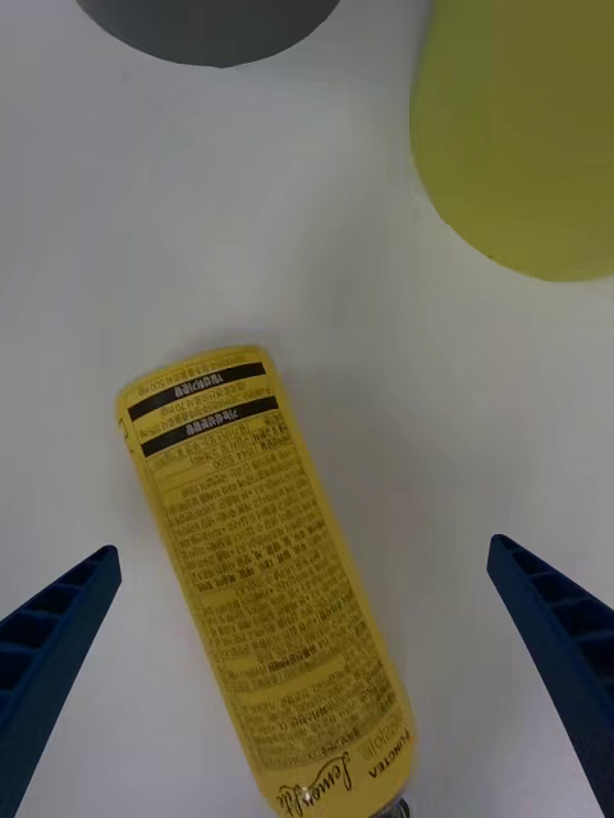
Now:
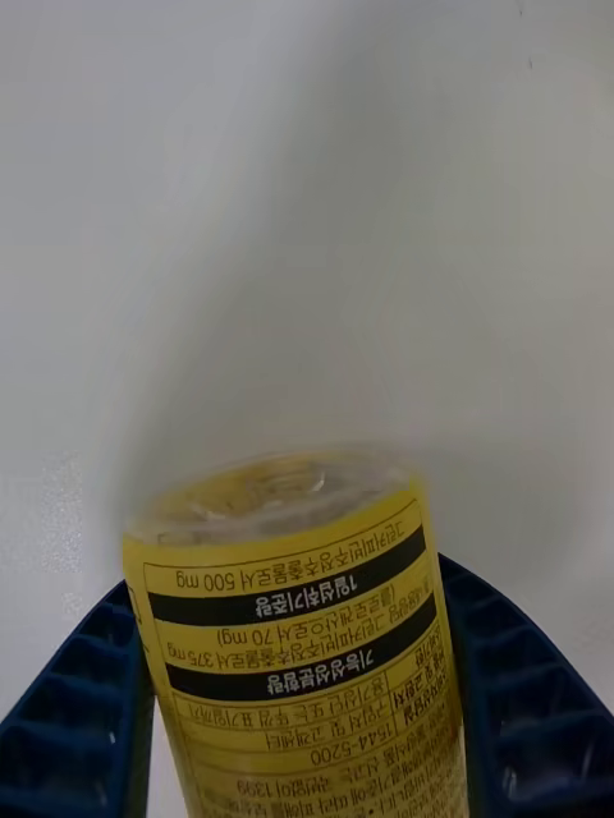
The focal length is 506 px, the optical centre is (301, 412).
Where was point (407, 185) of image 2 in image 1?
[287, 227]
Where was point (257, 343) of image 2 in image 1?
[209, 316]
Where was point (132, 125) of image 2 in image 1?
[135, 207]
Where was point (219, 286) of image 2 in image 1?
[186, 287]
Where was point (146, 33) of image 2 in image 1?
[142, 164]
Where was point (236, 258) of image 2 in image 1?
[194, 271]
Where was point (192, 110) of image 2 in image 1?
[167, 198]
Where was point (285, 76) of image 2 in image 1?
[217, 178]
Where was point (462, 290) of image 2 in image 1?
[325, 280]
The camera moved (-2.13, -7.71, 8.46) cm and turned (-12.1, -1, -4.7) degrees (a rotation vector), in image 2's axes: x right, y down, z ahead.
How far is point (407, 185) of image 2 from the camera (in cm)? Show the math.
In image 1: (287, 227)
Lens distortion: small
Corrected for the turn = (287, 227) rotated by (12.1, 1, 4.7) degrees = (316, 93)
Shift in y = 93 - 185 = -92 px
Pixels from centre = 93 - 412 = -319 px
Depth = (focal length * move down - pixels from centre * move ahead) / shift = (506 * (-7.71) - (-319) * 8.46) / (-92) = (-3901.26 - (-2698.74)) / (-92) = -1202.52 / (-92) = 13.1 cm
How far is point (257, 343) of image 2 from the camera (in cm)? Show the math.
In image 1: (209, 316)
Lens distortion: small
Corrected for the turn = (209, 316) rotated by (12.1, 1, 4.7) degrees = (225, 192)
Shift in y = 192 - 343 = -151 px
Pixels from centre = 192 - 412 = -220 px
Depth = (focal length * move down - pixels from centre * move ahead) / shift = (506 * (-7.71) - (-220) * 8.46) / (-151) = (-3901.26 - (-1861.2)) / (-151) = -2040.06 / (-151) = 13.5 cm
